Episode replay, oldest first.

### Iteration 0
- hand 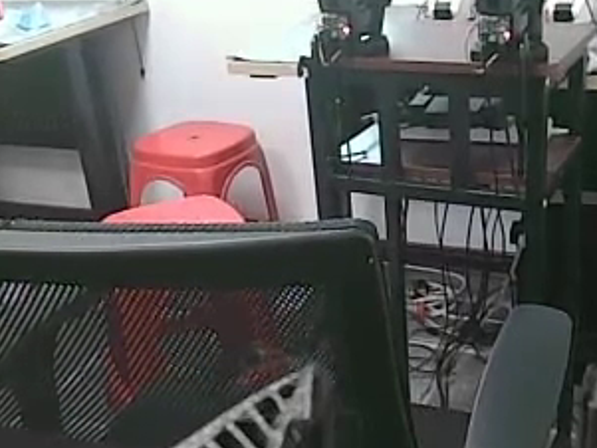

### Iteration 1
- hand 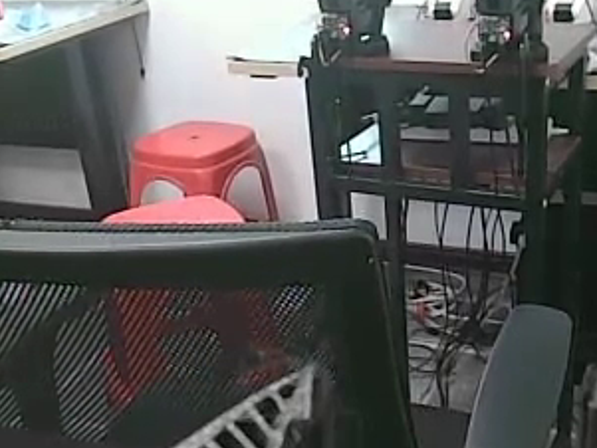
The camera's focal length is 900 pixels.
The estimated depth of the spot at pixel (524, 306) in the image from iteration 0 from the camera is 2.9 feet.
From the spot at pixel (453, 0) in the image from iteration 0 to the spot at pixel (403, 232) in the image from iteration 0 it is 1.3 feet.
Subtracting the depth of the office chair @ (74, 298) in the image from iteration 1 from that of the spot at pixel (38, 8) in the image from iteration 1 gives 5.4 feet.
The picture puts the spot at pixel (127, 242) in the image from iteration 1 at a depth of 1.6 feet.
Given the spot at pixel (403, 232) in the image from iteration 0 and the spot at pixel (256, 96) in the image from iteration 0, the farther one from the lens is the spot at pixel (256, 96) in the image from iteration 0.
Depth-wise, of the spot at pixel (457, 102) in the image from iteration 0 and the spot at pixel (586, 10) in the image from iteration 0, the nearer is the spot at pixel (457, 102) in the image from iteration 0.
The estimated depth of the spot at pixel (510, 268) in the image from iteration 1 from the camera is 5.6 feet.
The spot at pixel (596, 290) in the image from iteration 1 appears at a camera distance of 5.4 feet.
